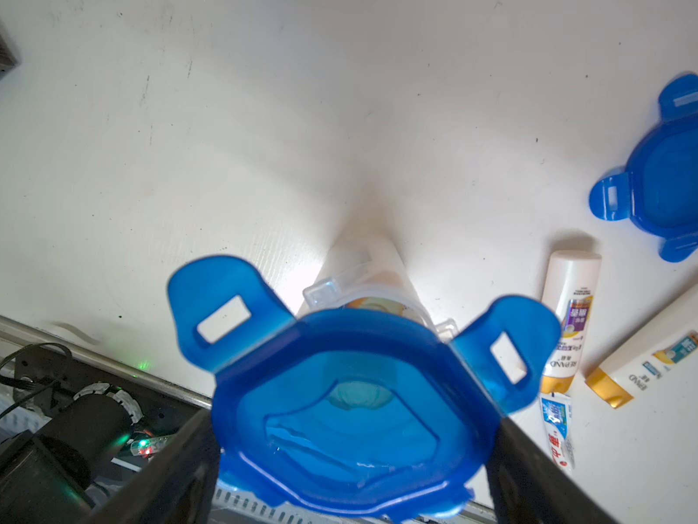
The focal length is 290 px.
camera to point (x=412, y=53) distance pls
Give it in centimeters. 20.9 cm or so.
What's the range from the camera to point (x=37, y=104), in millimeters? Looks like 234 mm.
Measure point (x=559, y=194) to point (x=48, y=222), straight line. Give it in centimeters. About 43.5 cm apart.
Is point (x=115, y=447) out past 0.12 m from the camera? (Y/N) Y
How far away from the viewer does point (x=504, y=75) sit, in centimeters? About 20.9 cm from the camera.
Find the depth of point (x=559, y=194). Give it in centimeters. 23.0 cm or so.
